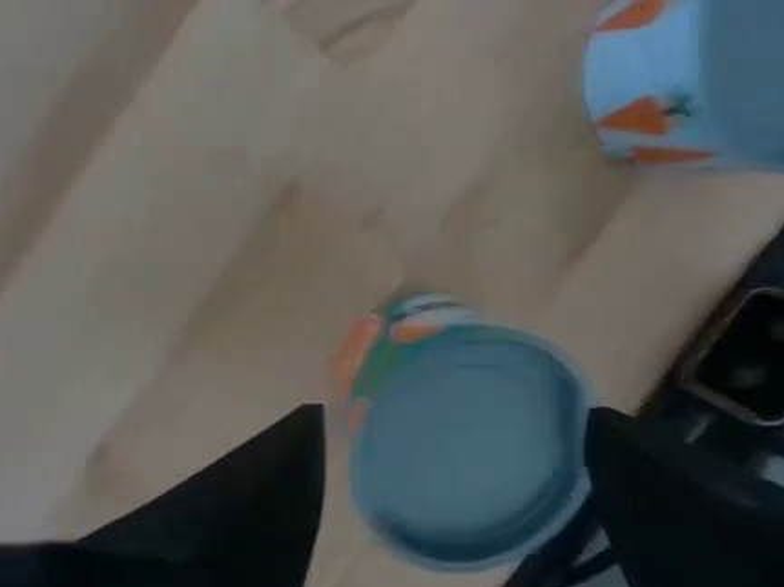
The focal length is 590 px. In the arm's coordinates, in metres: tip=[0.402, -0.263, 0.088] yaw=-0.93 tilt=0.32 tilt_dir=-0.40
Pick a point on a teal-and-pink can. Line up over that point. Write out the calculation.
Teal-and-pink can: pixel (465, 407)
Where the gripper would land: (413, 385)
Gap right in the image ≈ 0.014 m
Gap up in the image ≈ -0.008 m
Image right, in the arm's axes = (cos(yaw), sin(yaw)) = (cos(-0.93), sin(-0.93)) = (0.598, -0.802)
Image up, in the arm's axes = (-sin(yaw), cos(yaw)) = (0.802, 0.598)
Move = gap right × image right + gap up × image up = 0.014 × (0.598, -0.802) + (-0.008) × (0.802, 0.598) = (0.002, -0.016) m
Goal = tip + move = (0.402, -0.263) + (0.002, -0.016) = (0.404, -0.279) m
Length of the move = √(0.002² + (-0.016)²) = 0.016 m
Lined up before moving (within 0.02 m)? 0.016 < 0.02, so yes
